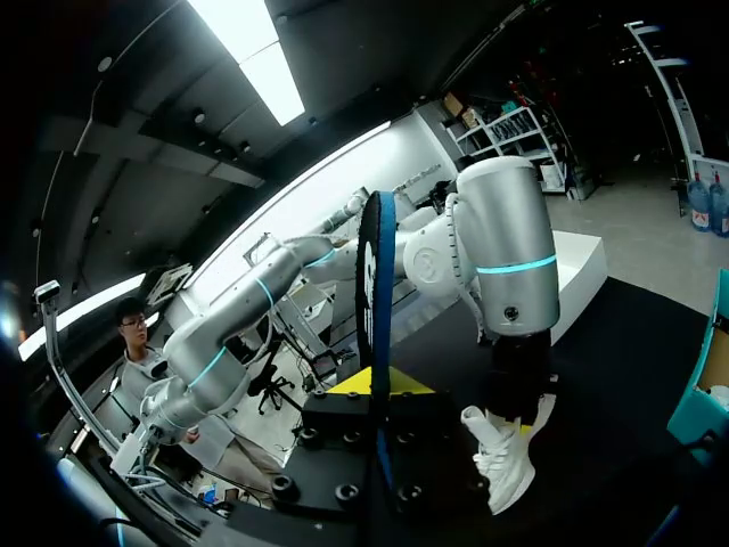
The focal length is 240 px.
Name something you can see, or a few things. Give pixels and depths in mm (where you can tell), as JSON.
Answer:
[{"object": "shoe", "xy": [507, 450], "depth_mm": 251}, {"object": "insole", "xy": [376, 286]}]

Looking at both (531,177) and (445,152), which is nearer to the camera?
(531,177)

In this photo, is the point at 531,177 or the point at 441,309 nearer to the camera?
the point at 531,177

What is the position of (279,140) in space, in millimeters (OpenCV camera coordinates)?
(-1941, -2657, 3691)

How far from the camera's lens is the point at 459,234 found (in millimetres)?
254

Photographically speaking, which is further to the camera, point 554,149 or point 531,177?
point 554,149

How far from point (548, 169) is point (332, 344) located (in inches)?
135.20

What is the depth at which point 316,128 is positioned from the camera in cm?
403.5

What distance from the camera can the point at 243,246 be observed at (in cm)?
447.2

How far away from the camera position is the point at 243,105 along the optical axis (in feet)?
6.656

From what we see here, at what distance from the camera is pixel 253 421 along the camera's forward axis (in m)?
2.520

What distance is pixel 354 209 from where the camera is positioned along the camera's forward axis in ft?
5.158

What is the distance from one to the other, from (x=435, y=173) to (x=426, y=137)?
888 millimetres

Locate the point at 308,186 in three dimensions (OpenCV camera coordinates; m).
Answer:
(-1.481, -1.894, 4.398)

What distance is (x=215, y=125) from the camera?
1991 mm

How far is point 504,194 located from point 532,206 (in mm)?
32

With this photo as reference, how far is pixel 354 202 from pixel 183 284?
5236mm

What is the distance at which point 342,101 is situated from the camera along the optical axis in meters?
3.678
